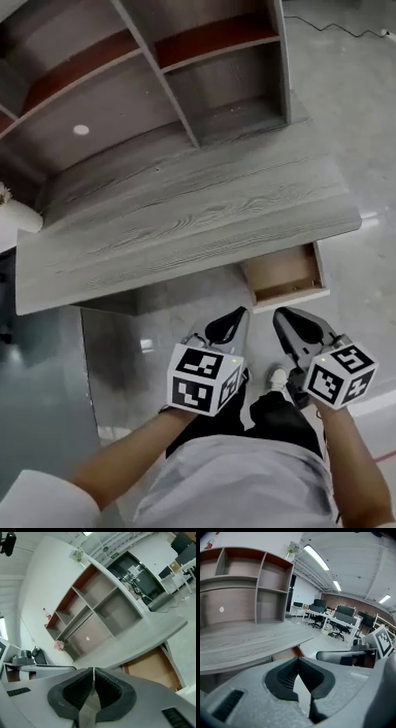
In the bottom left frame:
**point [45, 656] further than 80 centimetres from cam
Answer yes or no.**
Yes

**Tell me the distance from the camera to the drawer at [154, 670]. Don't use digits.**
Twenty-two centimetres

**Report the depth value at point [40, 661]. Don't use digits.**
One hundred twenty-five centimetres

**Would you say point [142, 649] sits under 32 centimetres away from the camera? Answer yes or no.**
Yes

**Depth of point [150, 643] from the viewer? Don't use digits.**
Twenty centimetres

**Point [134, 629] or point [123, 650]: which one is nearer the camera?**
Point [123, 650]

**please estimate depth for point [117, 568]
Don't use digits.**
Two hundred forty-eight centimetres

